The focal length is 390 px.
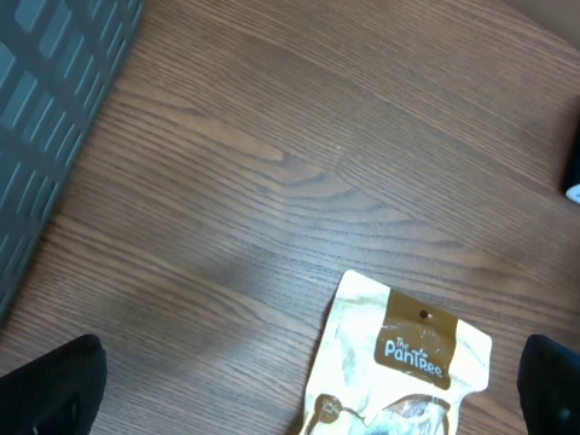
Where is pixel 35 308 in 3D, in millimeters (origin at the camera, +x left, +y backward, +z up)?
(187, -294, -67)

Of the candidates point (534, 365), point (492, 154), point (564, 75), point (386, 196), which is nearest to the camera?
point (534, 365)

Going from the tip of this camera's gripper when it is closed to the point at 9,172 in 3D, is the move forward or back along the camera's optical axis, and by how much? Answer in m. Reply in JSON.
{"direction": "forward", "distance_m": 0.114}

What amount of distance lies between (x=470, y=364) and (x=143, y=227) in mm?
296

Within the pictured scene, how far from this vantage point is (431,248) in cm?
35.4

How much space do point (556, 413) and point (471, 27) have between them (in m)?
0.412

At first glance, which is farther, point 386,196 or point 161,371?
point 386,196

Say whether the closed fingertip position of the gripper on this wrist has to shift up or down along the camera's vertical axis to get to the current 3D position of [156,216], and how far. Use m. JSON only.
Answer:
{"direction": "up", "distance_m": 0.034}

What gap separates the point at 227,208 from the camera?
0.326 metres

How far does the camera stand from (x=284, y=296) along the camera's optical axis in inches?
12.86

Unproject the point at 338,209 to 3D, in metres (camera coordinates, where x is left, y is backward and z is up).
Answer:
(-0.043, -0.343, 0.007)

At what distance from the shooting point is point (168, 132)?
12.73 inches

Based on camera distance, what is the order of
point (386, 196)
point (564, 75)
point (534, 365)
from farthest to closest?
point (564, 75) → point (386, 196) → point (534, 365)

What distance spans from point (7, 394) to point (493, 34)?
1.531 feet

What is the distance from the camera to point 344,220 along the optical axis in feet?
1.123

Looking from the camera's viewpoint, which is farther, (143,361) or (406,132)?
(406,132)

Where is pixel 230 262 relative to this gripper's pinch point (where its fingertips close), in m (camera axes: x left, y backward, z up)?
(0.051, -0.226, -0.003)

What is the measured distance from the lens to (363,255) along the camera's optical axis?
1.122 feet

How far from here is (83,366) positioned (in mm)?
89

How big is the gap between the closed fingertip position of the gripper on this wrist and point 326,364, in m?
0.240

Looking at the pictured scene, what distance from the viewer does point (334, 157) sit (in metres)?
0.346

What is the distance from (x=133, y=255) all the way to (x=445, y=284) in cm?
26.9

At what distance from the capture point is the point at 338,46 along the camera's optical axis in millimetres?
358

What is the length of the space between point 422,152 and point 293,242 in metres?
0.149

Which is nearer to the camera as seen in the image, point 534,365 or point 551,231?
point 534,365

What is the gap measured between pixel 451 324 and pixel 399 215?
10.6 centimetres

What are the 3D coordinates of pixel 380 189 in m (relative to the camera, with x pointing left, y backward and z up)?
(-0.081, -0.351, 0.026)
